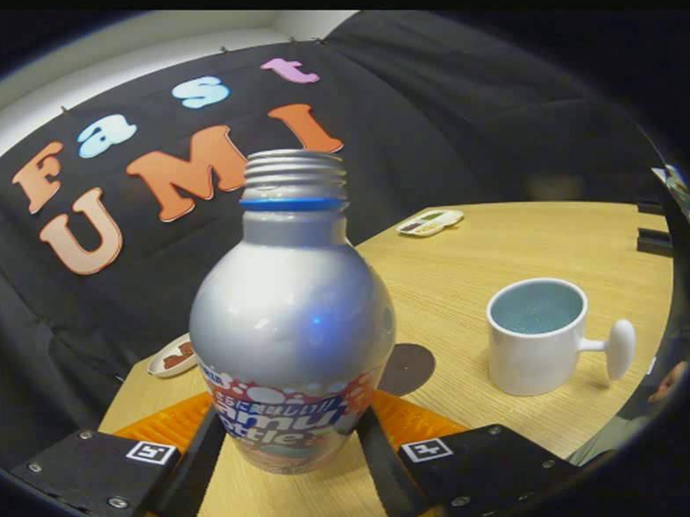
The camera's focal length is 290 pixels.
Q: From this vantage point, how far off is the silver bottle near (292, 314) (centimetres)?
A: 7.1
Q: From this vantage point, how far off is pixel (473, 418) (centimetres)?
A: 16.8
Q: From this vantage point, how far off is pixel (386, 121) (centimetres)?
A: 73.6
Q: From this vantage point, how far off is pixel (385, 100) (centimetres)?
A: 72.1
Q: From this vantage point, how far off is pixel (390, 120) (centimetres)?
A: 73.8
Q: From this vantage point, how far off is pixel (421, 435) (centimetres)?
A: 8.6
